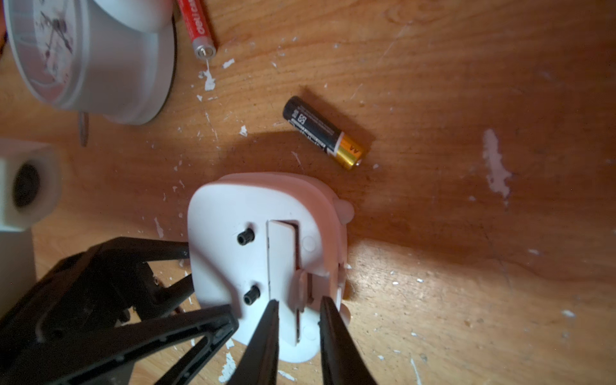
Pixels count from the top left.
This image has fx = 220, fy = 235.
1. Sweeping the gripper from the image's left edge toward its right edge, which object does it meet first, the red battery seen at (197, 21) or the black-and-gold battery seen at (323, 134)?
the red battery
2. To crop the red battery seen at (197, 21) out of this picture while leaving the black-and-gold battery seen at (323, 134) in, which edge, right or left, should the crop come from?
left
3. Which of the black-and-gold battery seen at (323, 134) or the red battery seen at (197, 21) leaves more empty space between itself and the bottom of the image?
the red battery
